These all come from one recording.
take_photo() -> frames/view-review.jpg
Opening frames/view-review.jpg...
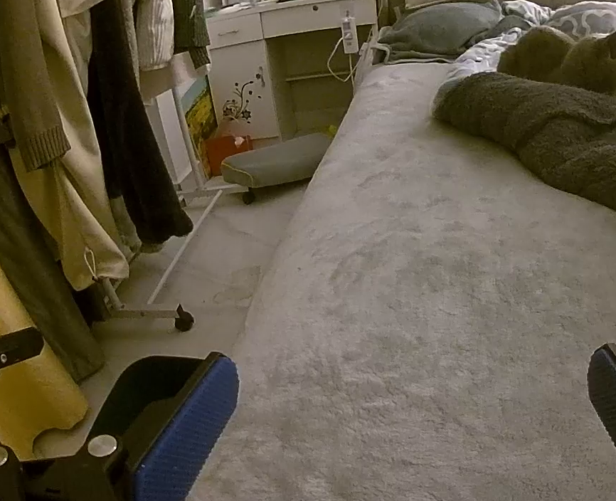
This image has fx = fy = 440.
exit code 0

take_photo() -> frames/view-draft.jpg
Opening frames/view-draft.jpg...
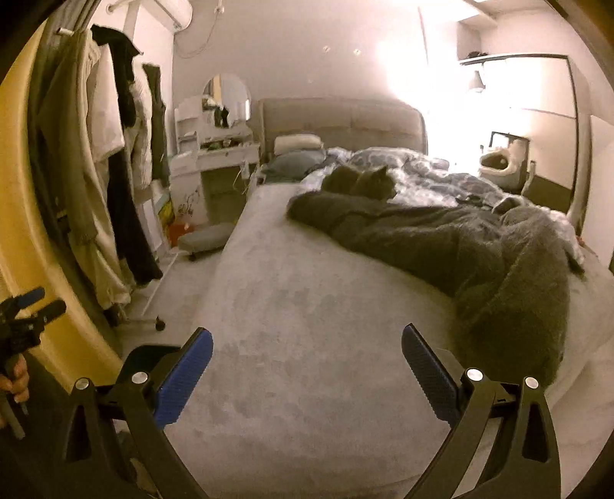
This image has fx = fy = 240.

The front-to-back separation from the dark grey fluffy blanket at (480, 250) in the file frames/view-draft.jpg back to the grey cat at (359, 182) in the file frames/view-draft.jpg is 0.389 meters.
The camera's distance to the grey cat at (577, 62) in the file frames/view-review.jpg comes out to 0.495 meters.
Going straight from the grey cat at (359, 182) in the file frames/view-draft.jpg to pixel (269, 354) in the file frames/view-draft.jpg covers 0.537 meters.
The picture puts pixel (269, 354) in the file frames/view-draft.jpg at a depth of 0.280 meters.
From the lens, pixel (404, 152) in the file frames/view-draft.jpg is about 1.545 meters away.
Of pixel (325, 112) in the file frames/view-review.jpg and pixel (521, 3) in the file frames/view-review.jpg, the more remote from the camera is pixel (325, 112) in the file frames/view-review.jpg.
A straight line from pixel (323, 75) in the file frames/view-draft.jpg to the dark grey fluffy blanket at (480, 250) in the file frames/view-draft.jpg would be 2.113 meters long.
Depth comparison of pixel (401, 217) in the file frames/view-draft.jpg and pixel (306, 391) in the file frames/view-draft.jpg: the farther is pixel (401, 217) in the file frames/view-draft.jpg.
